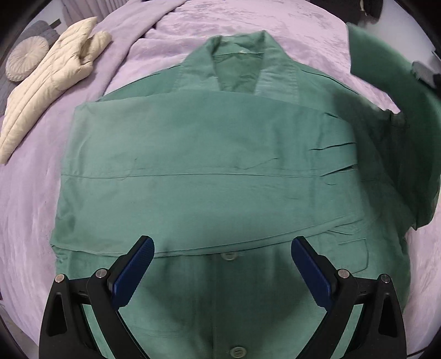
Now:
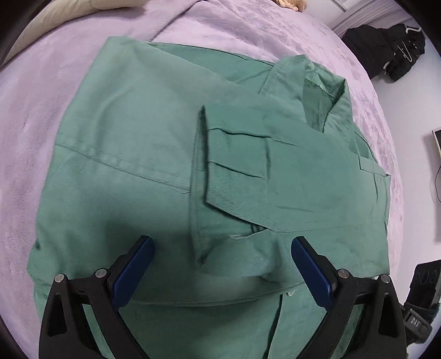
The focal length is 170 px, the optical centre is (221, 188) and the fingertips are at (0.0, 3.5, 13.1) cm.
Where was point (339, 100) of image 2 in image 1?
[265, 52]
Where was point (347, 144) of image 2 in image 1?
[294, 87]
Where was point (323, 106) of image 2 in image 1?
[246, 67]
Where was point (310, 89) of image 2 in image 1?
[226, 60]
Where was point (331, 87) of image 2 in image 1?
[254, 45]
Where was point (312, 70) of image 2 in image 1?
[227, 43]
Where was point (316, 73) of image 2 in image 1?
[232, 43]
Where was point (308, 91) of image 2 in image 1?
[224, 64]
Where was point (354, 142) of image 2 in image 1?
[306, 83]
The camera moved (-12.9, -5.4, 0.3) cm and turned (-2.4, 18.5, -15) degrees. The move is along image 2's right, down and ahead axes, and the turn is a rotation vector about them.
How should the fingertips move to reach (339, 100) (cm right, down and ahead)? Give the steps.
Match in image 1: (265, 52)
Lens distortion: too large to triangulate
Estimated depth: about 19.0 cm
Right of the camera: about 18.3 cm
Down from the camera: about -13.5 cm
From the fingertips = (right, down, depth) - fingertips = (18.3, -13.5, 19.0) - (0.0, 3.5, 13.1) = (18.3, -17.0, 5.9) cm
Between the fingers? no
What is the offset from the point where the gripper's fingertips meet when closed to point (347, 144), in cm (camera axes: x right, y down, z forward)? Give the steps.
Match in image 1: (294, 87)
Lens distortion: too large to triangulate
Estimated depth: about 20.9 cm
Right of the camera: about 19.9 cm
Down from the camera: about -7.0 cm
From the fingertips = (right, down, depth) - fingertips = (19.9, -7.0, 20.9) - (0.0, 3.5, 13.1) = (19.9, -10.5, 7.8) cm
Between the fingers? no
